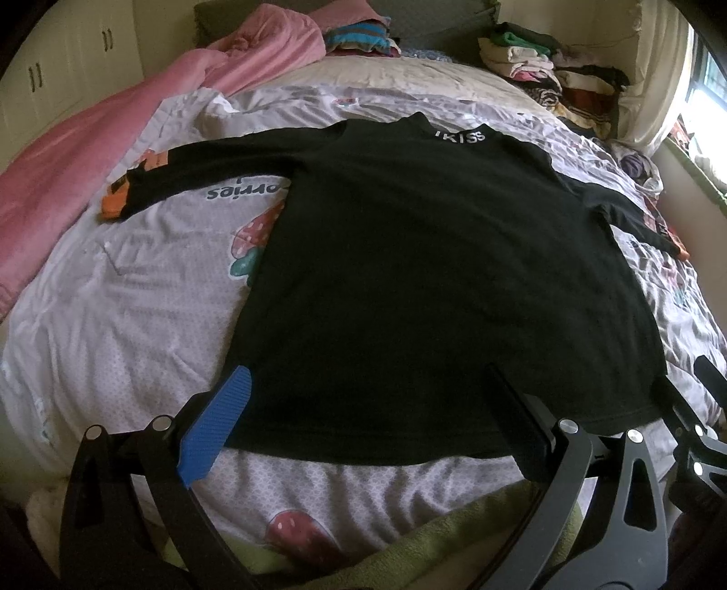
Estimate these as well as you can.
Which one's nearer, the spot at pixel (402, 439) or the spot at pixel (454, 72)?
the spot at pixel (402, 439)
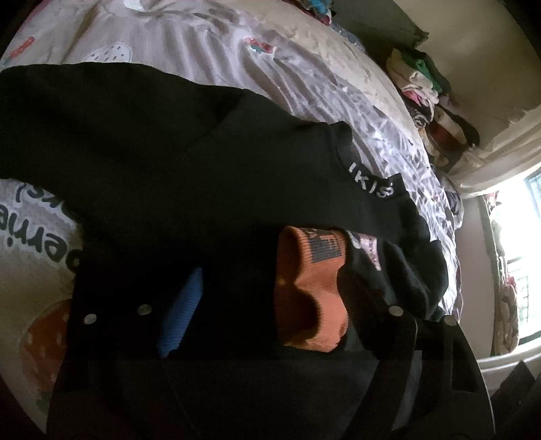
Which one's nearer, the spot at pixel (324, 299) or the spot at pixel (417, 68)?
the spot at pixel (324, 299)
